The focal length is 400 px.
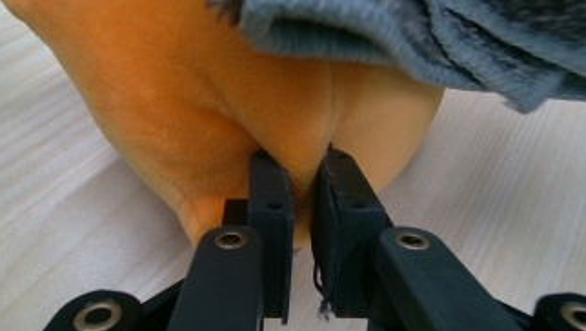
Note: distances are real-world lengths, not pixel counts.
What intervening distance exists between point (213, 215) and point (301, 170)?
0.091ft

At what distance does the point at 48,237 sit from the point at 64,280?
1.8 cm

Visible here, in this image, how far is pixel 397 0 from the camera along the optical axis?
0.090 m

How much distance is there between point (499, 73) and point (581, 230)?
11.1 centimetres

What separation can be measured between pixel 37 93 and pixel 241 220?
138mm

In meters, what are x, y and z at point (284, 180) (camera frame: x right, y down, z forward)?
(-0.002, 0.003, 0.090)

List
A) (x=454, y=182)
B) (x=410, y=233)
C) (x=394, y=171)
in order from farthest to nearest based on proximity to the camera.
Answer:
1. (x=454, y=182)
2. (x=394, y=171)
3. (x=410, y=233)

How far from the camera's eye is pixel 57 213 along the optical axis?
5.40 inches

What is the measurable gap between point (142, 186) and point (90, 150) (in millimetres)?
29

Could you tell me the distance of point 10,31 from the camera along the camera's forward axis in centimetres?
18.8

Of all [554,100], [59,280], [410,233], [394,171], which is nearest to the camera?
[410,233]

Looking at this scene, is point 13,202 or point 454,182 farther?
point 454,182

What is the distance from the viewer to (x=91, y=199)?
14.3cm

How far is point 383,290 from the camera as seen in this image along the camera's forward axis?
0.241 feet

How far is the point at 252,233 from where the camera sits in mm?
73

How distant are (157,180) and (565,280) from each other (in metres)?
0.156

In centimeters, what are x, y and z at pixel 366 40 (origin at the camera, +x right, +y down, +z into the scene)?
(1.7, -2.9, 9.4)

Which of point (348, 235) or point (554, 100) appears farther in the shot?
point (554, 100)

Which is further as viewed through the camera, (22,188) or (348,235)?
(22,188)

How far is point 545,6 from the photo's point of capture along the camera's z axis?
9.9 cm

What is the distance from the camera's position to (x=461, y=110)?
21.1 centimetres

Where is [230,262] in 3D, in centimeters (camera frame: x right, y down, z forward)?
(-1.0, 1.6, 6.5)

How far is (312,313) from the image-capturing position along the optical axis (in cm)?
13.3
